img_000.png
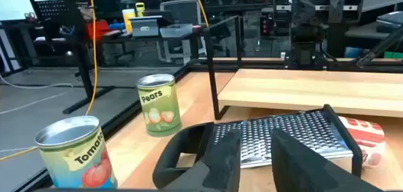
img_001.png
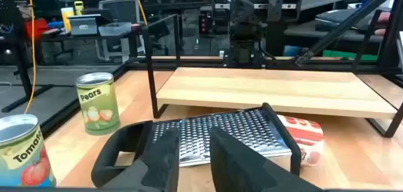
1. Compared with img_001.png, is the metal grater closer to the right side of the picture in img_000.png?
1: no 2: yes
2: yes
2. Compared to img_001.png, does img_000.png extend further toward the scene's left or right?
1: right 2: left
2: left
